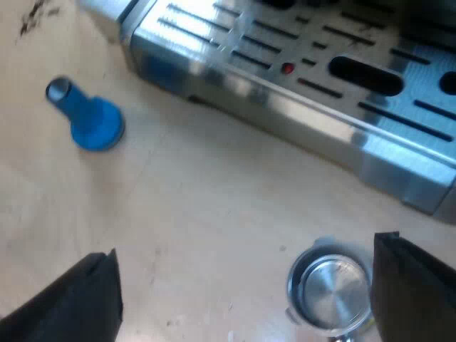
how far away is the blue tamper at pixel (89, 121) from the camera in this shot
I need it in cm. 39.1
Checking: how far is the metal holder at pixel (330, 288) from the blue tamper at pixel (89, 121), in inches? 9.8
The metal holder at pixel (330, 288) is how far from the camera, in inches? 12.3
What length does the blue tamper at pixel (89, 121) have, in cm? 7.4
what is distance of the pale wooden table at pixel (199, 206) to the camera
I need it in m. 0.373
